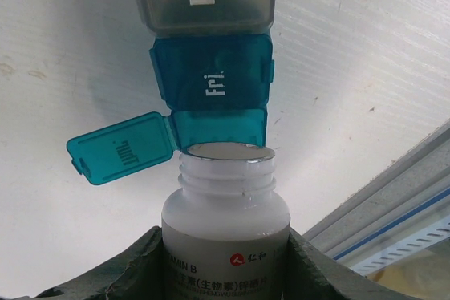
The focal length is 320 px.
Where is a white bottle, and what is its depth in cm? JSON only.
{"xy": [226, 221], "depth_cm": 10.3}
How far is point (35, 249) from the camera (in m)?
0.283
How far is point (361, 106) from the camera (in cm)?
14.7
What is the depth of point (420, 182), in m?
0.204
